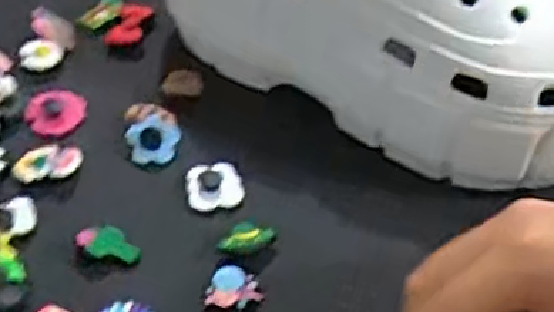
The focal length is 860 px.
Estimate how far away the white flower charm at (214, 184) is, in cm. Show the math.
Edge pixels: (184, 188), (244, 188)
Physical size: about 2.9 cm
Size in the image = 244 - 184 = 60 px
Distance = focal length * physical size / size in the image = 860 * 2.9 / 60 = 41.6 cm
